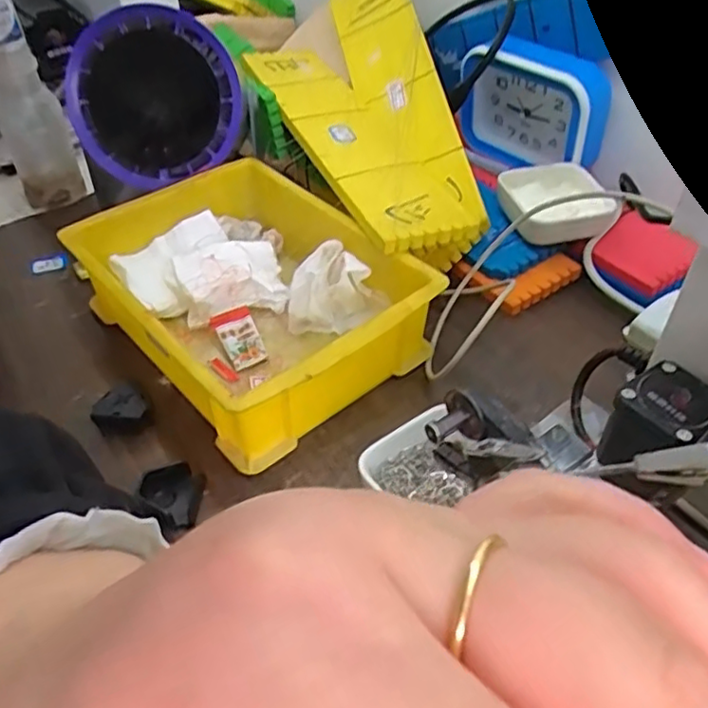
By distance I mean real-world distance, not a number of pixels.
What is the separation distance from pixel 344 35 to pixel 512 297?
1.193 feet

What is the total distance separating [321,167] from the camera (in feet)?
1.761

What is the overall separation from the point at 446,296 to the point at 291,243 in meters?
0.157

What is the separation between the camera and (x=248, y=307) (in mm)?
514

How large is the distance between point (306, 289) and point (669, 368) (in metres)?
0.261

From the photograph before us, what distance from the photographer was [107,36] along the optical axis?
546mm

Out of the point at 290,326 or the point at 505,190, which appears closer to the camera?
the point at 290,326

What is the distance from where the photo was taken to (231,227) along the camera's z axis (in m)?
0.568

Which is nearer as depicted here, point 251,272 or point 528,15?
point 251,272

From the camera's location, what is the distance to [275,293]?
518 mm

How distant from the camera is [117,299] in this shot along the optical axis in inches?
17.35

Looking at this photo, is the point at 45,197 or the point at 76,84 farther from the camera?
the point at 45,197

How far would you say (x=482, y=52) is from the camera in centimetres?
59.0

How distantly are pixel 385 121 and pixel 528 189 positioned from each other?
143 mm

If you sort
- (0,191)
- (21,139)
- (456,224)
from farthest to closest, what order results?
(0,191) → (21,139) → (456,224)

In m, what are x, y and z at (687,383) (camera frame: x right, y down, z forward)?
(0.164, 0.015, 0.317)

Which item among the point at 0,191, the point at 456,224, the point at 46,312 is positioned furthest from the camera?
the point at 0,191

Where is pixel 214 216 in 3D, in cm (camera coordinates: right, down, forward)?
(-12.1, -11.9, 55.9)

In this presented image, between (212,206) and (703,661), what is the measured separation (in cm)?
55.0

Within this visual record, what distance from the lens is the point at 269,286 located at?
511 mm

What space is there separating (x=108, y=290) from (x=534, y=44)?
0.439m

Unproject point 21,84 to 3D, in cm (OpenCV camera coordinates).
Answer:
(-30.6, -24.8, 59.5)

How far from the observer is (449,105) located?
61.1 cm
